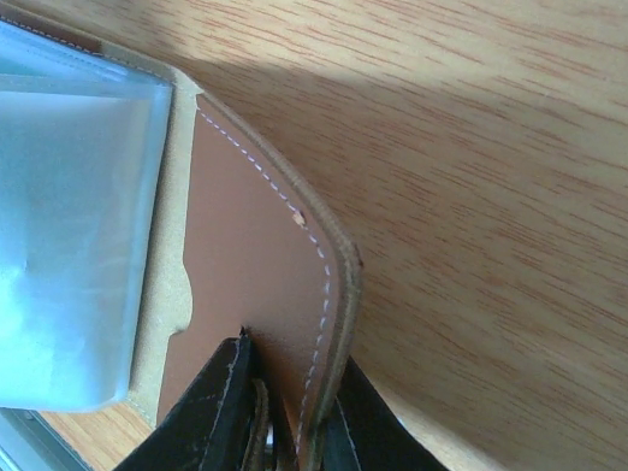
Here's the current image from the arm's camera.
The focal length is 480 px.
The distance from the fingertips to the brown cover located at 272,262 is 2 centimeters.
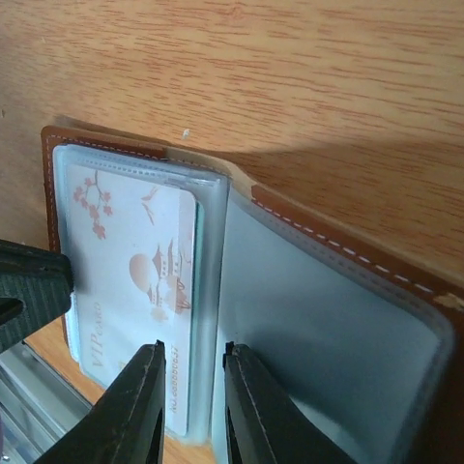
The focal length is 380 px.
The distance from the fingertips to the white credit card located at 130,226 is 4 centimeters.
